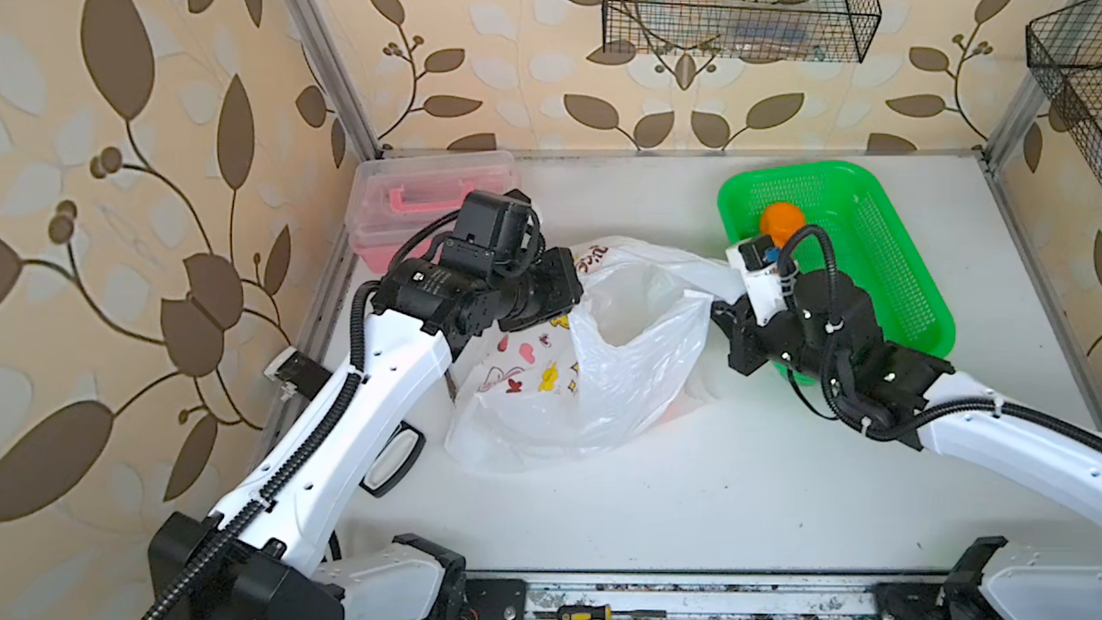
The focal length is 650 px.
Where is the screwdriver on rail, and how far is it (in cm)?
(572, 614), 74.5 cm
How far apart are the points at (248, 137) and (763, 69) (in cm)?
80.2
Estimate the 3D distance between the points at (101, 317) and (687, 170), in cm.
86.8
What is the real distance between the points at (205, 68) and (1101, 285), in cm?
129.2
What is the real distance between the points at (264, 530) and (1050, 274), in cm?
117.6
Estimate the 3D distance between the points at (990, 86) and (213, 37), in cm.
120.3
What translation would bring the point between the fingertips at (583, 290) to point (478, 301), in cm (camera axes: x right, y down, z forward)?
-6.5, -1.6, -24.1
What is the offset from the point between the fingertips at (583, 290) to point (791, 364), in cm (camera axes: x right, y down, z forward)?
22.6, 6.5, -10.6
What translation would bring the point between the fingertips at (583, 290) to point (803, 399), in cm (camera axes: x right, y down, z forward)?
24.6, 11.1, -7.3
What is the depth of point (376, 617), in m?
0.555
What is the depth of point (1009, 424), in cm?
51.8
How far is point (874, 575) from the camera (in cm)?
78.0
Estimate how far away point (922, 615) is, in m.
0.726
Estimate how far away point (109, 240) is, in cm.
67.6
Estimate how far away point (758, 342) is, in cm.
70.7
